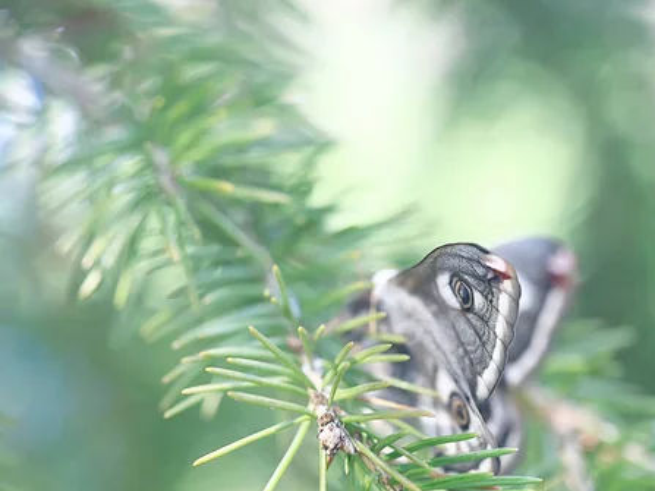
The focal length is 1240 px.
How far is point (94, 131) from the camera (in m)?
0.247
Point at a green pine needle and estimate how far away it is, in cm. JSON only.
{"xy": [279, 471], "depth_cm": 17.4}
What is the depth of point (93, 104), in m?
0.248
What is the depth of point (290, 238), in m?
0.241
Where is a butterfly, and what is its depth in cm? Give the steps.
Location: (474, 334)
Opposite edges: (447, 466), (506, 244)
Span in the image = √((506 − 447)² + (466 − 244)²) = 230 px
Real span ≈ 3.6 cm
Depth = focal length × real span ÷ span in the image = 1240 × 3.6 ÷ 230 = 19.4 cm
